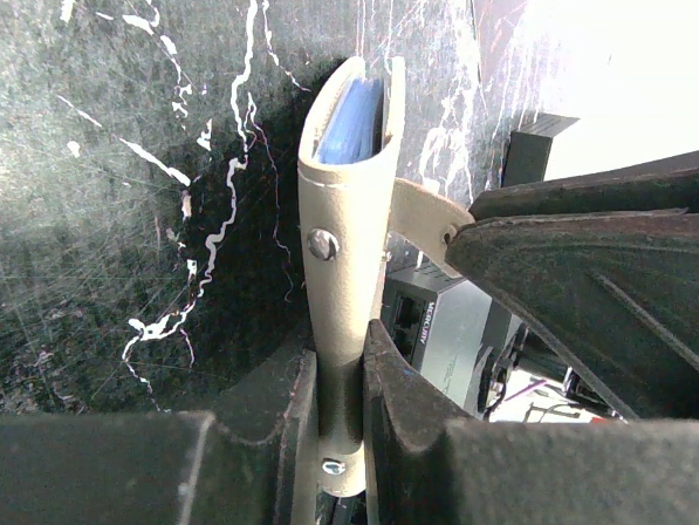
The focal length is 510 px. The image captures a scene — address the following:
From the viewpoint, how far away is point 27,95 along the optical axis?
0.077m

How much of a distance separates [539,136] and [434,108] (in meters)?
0.137

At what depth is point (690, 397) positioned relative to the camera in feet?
0.400

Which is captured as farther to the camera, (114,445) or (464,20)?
(464,20)

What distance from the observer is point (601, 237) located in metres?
0.114

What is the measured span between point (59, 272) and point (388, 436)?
64 mm

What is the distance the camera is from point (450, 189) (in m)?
0.250

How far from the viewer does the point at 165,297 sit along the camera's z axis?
0.112m

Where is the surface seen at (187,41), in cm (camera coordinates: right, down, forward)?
(-3.1, -4.3, 9.8)

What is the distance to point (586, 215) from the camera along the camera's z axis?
131mm

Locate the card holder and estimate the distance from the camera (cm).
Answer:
(347, 254), 9.4 cm

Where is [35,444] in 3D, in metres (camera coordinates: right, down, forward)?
(-0.020, 0.012, 0.032)

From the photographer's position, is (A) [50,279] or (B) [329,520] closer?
(A) [50,279]

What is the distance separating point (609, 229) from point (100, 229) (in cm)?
10.8

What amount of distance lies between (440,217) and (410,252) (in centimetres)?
8.2

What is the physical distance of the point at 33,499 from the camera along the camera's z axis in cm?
3.0

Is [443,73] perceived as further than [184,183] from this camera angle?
Yes

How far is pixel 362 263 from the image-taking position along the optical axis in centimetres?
9.7
